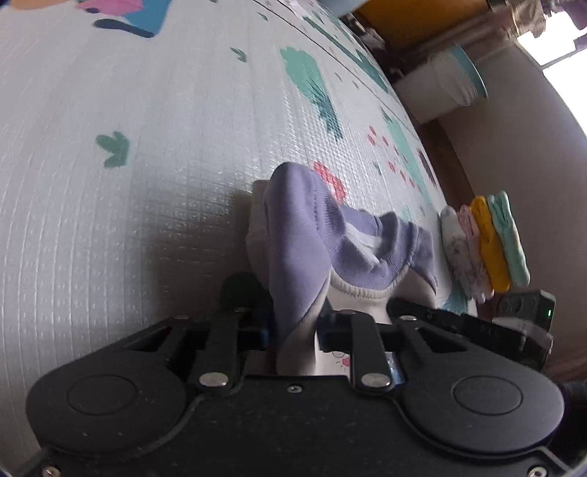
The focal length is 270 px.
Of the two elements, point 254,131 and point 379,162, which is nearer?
point 254,131

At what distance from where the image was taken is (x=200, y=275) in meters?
0.151

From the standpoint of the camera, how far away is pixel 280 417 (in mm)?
50

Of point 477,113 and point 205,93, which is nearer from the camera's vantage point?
point 205,93

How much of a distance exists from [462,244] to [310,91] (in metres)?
0.482

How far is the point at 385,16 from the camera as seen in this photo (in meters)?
1.223

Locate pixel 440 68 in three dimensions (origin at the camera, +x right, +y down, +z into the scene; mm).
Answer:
(782, -911, 1078)

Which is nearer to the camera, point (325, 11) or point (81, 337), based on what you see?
point (81, 337)

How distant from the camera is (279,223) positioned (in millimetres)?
130

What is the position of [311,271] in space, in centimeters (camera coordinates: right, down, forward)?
(0.8, 1.5, 12.5)

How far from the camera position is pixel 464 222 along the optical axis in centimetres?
58.3

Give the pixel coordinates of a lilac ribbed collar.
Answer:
(352, 252)

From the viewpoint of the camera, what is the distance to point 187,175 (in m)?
0.167

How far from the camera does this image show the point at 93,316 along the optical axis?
10.0 cm

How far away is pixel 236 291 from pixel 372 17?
187.6 centimetres

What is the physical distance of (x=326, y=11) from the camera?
2.908 feet

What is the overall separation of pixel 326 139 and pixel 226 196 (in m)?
0.196

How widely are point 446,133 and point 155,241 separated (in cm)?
185.7
